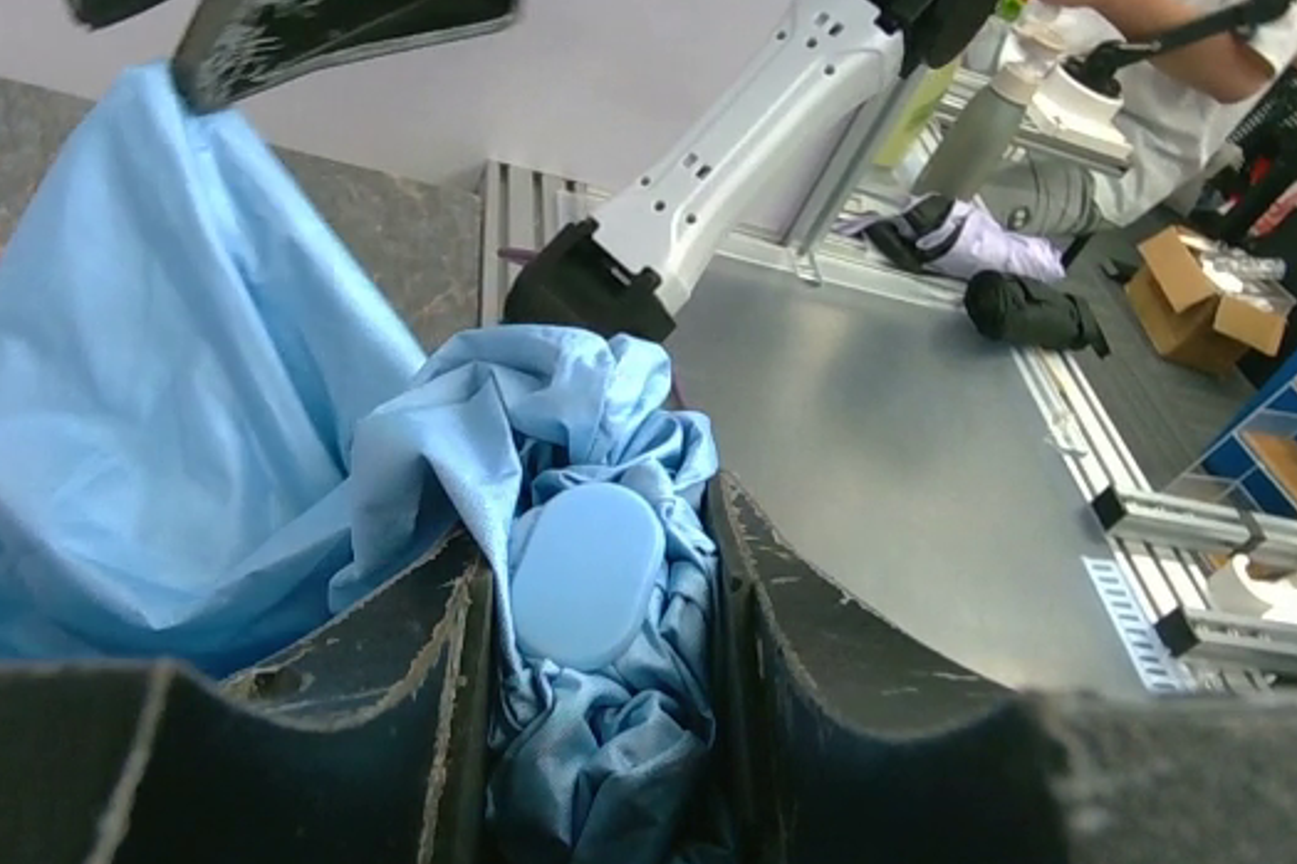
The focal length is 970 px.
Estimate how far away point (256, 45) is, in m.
0.19
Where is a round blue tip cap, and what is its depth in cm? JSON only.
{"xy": [592, 558], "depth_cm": 11.4}
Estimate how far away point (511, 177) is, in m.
0.83
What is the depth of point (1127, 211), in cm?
156.0
